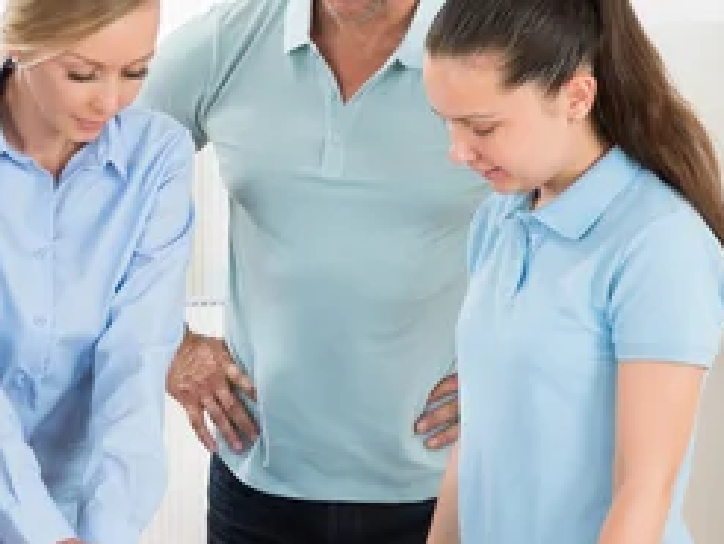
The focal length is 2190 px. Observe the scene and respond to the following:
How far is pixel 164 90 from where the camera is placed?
2.50 metres

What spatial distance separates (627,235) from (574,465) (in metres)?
0.20

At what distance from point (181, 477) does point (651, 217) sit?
2.04 meters

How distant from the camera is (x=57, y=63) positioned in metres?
1.89

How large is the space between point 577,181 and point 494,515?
0.96 ft

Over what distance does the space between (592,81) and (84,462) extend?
0.60 m

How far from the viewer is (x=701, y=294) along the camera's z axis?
178cm

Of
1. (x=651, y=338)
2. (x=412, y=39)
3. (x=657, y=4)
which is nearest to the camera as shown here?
(x=651, y=338)

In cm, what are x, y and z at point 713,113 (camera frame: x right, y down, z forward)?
(62, -28, 396)

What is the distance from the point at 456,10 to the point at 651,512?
446mm

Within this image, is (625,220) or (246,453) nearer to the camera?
(625,220)

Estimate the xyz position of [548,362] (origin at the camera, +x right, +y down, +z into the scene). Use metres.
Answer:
(0.15, 0.07, 1.82)

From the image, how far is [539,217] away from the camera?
72.9 inches

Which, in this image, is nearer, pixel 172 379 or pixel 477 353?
pixel 477 353

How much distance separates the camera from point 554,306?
182 centimetres

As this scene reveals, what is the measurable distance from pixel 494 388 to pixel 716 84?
2.20 metres

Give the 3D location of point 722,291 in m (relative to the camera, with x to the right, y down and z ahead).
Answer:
(0.29, 0.02, 1.81)

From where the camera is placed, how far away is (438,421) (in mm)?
2424

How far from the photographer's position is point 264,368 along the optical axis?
2.47m

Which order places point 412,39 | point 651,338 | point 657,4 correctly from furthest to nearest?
point 657,4 → point 412,39 → point 651,338

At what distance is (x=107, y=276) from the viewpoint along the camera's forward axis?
2.01 m

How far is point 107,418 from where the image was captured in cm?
196

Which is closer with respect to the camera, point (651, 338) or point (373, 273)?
point (651, 338)
